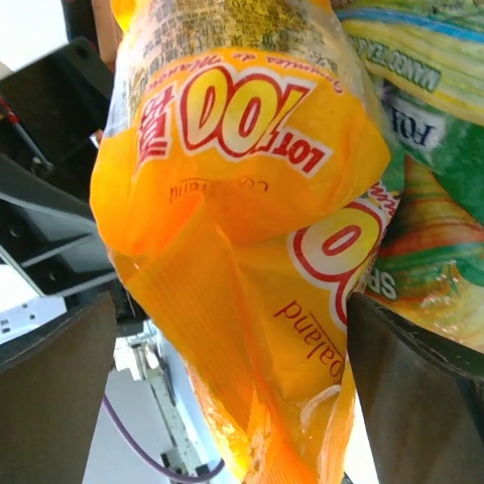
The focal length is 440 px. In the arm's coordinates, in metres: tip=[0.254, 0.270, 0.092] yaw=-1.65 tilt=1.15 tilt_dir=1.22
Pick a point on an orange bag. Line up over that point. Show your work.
Orange bag: pixel (243, 219)
Spot straight below the gripper: (424, 237)
Gap right in the picture ≈ 0.010 m (as if seen from straight overhead; perspective puts the point's pixel left of the landing spot)
Gap up in the picture ≈ 0.039 m
Picture right, in the arm's axes = (cos(yaw), sin(yaw)) = (cos(-1.65), sin(-1.65)) = (-0.079, -0.997)
Picture up, in the arm's axes = (-sin(yaw), cos(yaw)) = (0.997, -0.079)
Move = gap right × picture right + gap up × picture up = 0.010 × (-0.079, -0.997) + 0.039 × (0.997, -0.079) = (0.038, -0.013) m
Target = tip + move = (0.254, 0.270) + (0.038, -0.013) = (0.292, 0.257) m
Length of the move = √(0.038² + (-0.013)²) = 0.040 m
Lined up before the move (within 0.02 m)? 0.040 ≥ 0.02, so no
